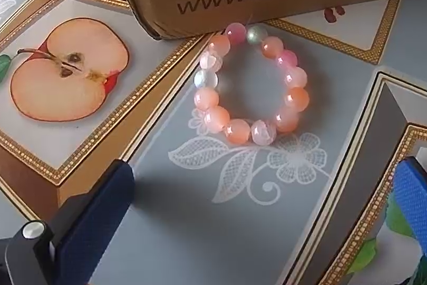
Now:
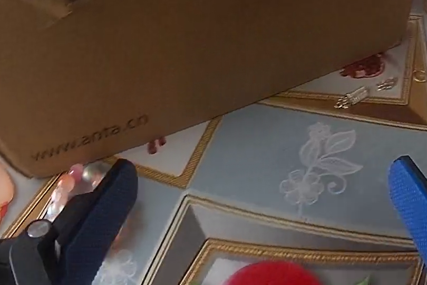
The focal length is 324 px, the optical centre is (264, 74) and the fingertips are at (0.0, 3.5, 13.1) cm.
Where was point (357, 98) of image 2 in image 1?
out of view
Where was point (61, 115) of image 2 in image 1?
out of view
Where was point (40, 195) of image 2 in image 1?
[174, 60]
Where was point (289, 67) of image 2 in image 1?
out of view
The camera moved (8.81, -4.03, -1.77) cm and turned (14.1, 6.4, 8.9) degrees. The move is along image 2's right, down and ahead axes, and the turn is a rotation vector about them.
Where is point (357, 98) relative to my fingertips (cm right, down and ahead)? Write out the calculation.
In image 1: out of view, so can't triangulate
Estimated depth ≈ 23.2 cm
Right of the camera ≈ 6.9 cm
Down from the camera ≈ 1.7 cm
From the fingertips = (right, down, depth) - fingertips = (6.9, 1.7, 23.2) - (0.0, 3.5, 13.1) = (6.9, -1.8, 10.1) cm
Would the fingertips close on that exact spot? no
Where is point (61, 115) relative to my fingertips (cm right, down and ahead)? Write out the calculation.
In image 1: out of view, so can't triangulate
Estimated depth ≈ 15.1 cm
Right of the camera ≈ -11.0 cm
Down from the camera ≈ 2.3 cm
From the fingertips = (right, down, depth) - fingertips = (-11.0, 2.3, 15.1) - (0.0, 3.5, 13.1) = (-11.0, -1.2, 2.0) cm
Would the fingertips close on that exact spot? no
